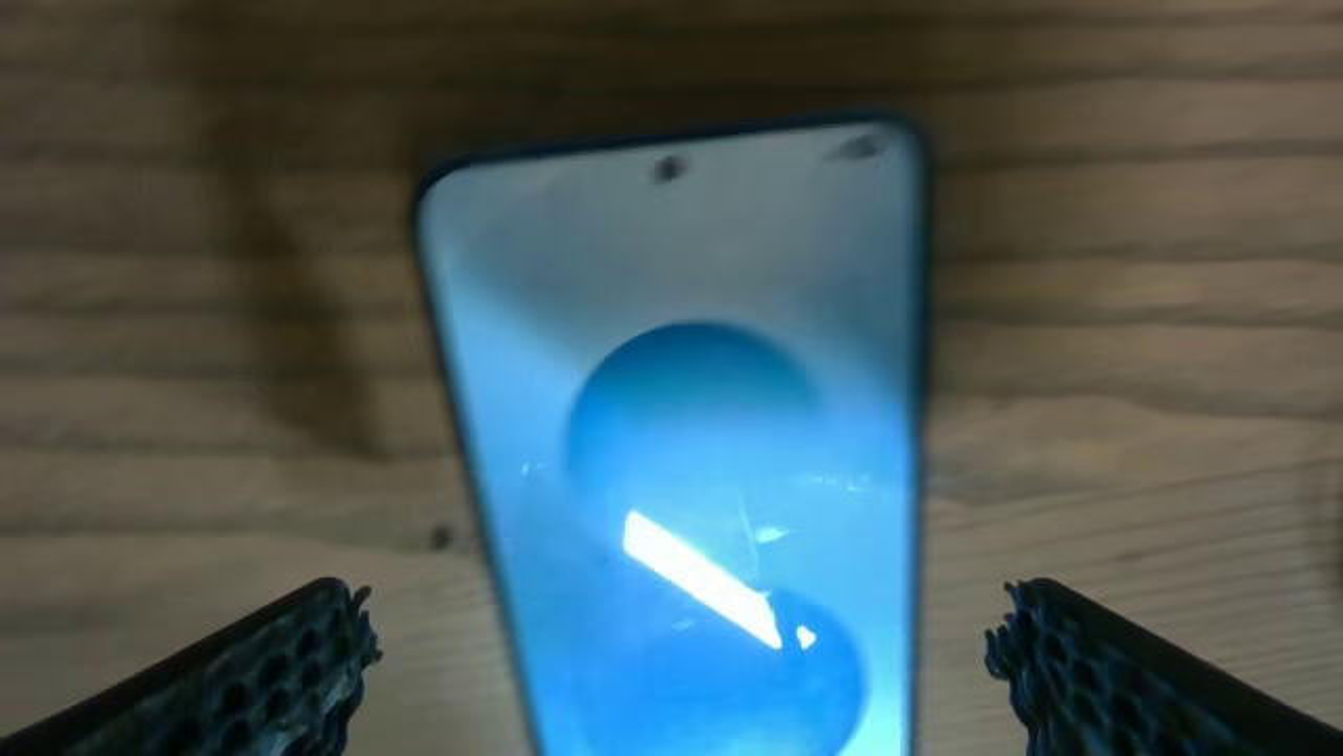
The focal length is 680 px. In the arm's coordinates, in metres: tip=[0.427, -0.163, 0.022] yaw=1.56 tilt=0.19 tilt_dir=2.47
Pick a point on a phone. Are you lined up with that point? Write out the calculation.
Phone: pixel (674, 276)
Going straight down, the gripper lands at: (656, 540)
Gap right in the image ≈ 0.003 m
Gap up in the image ≈ 0.045 m
Image right, in the arm's axes = (cos(yaw), sin(yaw)) = (cos(1.56), sin(1.56)) = (0.011, 1.000)
Image up, in the arm's axes = (-sin(yaw), cos(yaw)) = (-1.000, 0.011)
Move = gap right · image right + gap up · image up = 0.003 · (0.011, 1.000) + 0.045 · (-1.000, 0.011) = (-0.045, 0.003) m
Goal = tip + move = (0.427, -0.163) + (-0.045, 0.003) = (0.382, -0.160) m
Length of the move = √((-0.045)² + 0.003²) = 0.045 m
Lined up (within 0.02 m)? 0.045 ≥ 0.02, so no
